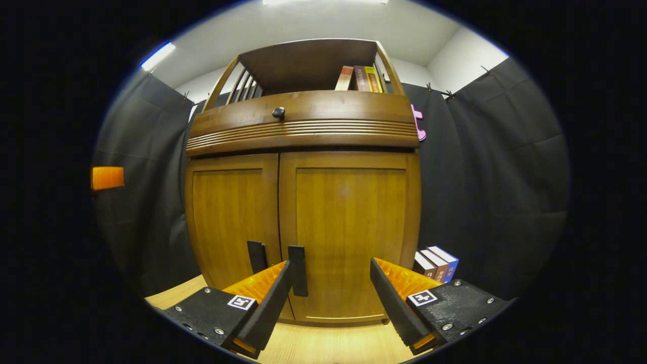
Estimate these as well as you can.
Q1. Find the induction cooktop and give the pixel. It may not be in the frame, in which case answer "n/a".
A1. n/a

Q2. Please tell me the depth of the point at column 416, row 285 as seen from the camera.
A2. About 8.1 cm

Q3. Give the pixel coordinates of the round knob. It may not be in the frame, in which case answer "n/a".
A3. column 277, row 112

